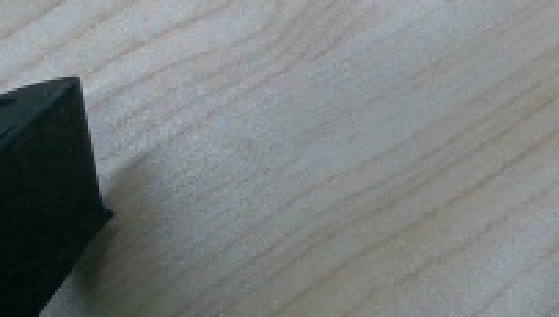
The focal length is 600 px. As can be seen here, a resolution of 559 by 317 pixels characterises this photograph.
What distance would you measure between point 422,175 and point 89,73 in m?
0.07

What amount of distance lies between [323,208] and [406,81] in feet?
0.09

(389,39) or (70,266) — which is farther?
(389,39)

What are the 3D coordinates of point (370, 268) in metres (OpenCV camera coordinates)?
(0.015, 0.018, 0.100)

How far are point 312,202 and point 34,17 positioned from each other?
2.61 inches

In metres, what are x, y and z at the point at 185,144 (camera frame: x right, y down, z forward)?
(-0.016, -0.003, 0.110)

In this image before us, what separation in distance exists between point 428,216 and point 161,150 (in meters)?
0.05

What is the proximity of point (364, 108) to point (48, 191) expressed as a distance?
0.180ft

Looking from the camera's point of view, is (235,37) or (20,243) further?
(235,37)

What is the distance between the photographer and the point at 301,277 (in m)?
0.10

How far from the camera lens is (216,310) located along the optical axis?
0.10m

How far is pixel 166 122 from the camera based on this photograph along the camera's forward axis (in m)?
0.11

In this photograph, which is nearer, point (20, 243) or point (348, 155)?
point (20, 243)

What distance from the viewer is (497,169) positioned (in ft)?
0.34

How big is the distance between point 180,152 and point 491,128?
0.184 feet

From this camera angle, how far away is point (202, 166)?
0.11 metres

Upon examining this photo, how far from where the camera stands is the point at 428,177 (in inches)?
4.07

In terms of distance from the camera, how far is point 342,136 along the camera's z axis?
10.7 cm

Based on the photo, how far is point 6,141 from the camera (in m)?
0.07

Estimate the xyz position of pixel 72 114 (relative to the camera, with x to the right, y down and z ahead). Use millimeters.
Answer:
(-28, -6, 85)

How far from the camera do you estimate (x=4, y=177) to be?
0.07 m
